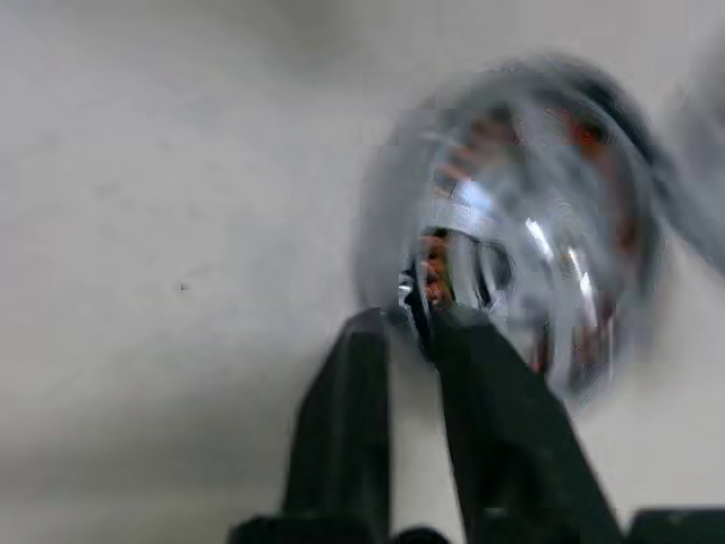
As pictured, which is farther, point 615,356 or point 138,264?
point 615,356

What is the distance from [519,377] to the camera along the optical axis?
7.1 centimetres

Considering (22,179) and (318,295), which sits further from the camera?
(318,295)

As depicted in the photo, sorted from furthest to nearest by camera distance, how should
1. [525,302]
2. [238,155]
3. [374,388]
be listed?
[525,302], [238,155], [374,388]

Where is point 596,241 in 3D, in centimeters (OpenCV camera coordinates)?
(7.1, -0.9, 13.3)

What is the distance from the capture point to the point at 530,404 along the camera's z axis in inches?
2.63

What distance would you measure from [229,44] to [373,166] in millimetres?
41

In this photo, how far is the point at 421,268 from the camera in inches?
4.30

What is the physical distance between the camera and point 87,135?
0.083 meters

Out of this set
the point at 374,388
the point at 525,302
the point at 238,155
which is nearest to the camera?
the point at 374,388

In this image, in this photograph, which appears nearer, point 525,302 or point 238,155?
point 238,155

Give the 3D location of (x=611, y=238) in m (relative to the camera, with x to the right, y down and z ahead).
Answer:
(0.077, -0.011, 0.135)

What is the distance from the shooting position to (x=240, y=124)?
9.4 cm

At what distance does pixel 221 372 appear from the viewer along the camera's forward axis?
9.7 centimetres

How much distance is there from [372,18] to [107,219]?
0.246 ft

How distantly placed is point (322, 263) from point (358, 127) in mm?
34

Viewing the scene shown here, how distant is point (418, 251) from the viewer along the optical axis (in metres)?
0.109

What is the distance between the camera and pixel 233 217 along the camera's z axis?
0.096 meters

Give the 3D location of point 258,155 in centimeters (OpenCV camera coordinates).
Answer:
(-2.2, -2.6, 9.7)

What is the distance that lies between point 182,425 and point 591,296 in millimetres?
117

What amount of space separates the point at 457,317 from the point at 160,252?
62mm

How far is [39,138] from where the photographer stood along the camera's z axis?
0.079 metres
